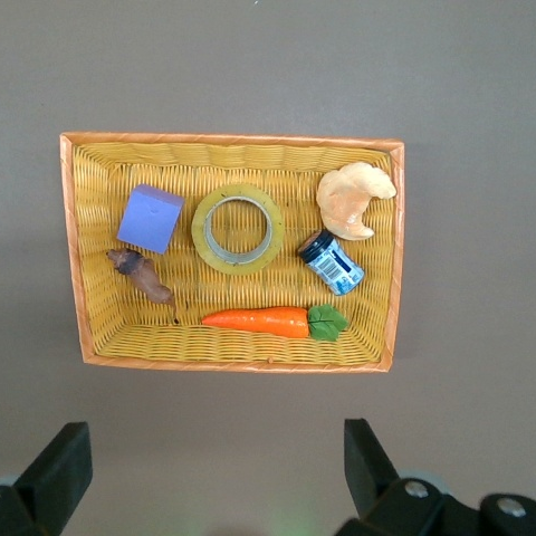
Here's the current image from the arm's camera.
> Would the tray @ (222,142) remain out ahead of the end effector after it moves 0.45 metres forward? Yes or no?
No
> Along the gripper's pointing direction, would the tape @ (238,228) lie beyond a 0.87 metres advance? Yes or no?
No
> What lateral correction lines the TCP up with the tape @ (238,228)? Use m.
0.003 to the right
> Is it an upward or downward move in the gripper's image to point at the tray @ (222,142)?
up
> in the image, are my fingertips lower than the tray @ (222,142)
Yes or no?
Yes
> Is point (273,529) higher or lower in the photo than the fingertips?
Lower
